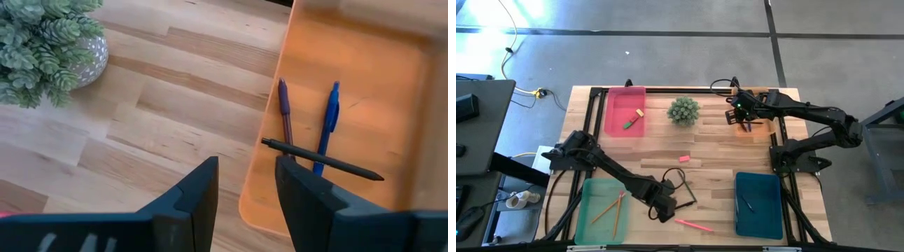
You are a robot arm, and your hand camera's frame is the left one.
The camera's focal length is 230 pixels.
The orange bin seen at 392,105 is located 25.4 cm from the end effector's fingertips.
